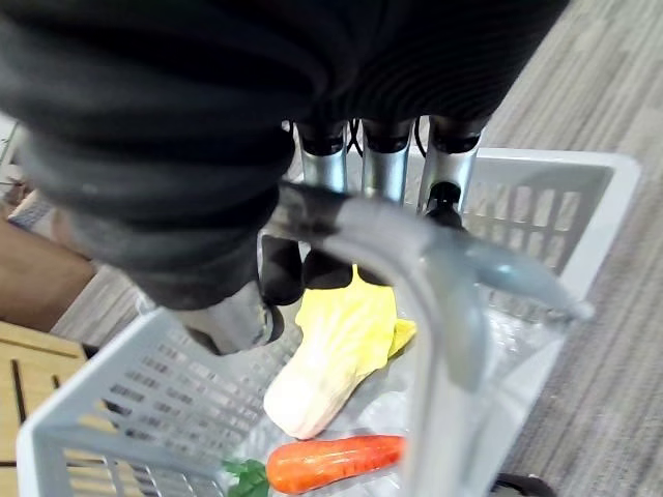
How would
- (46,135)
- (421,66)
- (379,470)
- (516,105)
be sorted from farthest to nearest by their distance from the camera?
(516,105)
(379,470)
(421,66)
(46,135)

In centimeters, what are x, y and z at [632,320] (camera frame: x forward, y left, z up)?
(41.6, -40.8, -7.9)

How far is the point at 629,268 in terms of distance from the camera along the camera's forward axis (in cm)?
44.4

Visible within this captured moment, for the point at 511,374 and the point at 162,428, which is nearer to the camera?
the point at 511,374

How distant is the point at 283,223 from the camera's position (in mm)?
85

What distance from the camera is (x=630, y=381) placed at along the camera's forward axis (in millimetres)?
390

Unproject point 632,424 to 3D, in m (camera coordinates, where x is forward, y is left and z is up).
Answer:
(0.370, -0.367, -0.195)

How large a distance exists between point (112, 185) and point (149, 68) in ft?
0.060

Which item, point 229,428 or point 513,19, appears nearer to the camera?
point 513,19

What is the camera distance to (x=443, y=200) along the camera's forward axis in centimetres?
12.3

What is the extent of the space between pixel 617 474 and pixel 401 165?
1.563 ft

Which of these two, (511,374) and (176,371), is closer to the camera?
(511,374)

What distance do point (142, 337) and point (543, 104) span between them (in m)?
0.827

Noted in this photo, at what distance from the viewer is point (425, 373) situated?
9.3 cm

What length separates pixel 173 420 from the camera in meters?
0.302

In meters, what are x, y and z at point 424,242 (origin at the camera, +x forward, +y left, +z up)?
(0.080, -0.025, 0.005)

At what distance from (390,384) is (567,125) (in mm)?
634

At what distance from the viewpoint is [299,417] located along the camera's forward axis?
0.316 m

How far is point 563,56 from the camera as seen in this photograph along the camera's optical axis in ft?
2.300

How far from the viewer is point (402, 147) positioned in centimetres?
11.8

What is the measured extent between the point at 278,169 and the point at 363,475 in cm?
31.9

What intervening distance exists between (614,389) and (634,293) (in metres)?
0.137

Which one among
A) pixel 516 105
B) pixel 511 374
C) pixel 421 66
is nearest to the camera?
pixel 421 66
